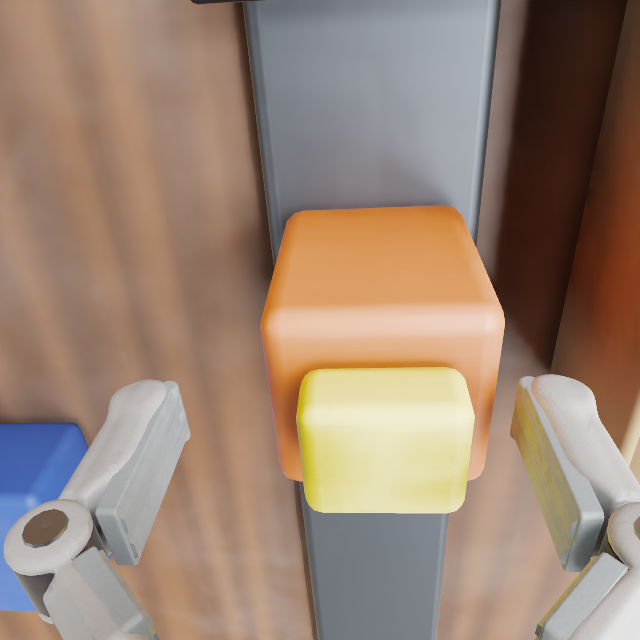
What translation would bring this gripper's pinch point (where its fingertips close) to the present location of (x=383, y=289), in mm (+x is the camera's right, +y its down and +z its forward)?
(7, -24, -9)

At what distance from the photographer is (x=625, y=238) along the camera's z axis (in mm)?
133

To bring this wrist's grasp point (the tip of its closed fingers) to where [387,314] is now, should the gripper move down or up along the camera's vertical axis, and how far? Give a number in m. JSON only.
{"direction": "up", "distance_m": 0.019}

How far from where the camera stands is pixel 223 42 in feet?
0.465

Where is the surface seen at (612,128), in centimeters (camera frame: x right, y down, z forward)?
(7.3, -4.8, 13.8)

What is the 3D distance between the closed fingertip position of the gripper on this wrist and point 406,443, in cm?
2.4

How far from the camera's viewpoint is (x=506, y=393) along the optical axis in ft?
0.655

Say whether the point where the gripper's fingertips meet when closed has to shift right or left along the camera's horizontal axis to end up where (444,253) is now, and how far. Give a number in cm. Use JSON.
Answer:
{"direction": "right", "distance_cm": 2.2}

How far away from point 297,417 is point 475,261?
0.052 meters

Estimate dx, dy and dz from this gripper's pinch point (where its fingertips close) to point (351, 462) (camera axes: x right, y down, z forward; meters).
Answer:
(0.000, 0.008, -0.018)

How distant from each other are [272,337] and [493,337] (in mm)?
42

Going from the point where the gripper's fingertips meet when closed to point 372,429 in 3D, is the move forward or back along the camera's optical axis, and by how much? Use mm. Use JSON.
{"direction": "back", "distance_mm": 23}

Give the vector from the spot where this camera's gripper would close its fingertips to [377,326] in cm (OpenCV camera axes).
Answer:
(0.5, -1.7, -1.5)

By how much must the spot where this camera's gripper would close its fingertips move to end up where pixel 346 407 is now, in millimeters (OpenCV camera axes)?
(-1, -3, -22)

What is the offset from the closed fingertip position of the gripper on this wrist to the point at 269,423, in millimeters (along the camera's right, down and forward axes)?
(-25, 22, 95)

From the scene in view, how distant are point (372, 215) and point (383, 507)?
7.3 centimetres

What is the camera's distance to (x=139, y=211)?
0.553 feet

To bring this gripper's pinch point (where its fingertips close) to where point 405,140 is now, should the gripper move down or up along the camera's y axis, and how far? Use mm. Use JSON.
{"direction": "up", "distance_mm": 64}

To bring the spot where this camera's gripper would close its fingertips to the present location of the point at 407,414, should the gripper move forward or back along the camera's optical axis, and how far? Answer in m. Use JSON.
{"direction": "back", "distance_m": 0.023}

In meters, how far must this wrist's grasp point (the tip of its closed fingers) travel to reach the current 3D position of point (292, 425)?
0.012
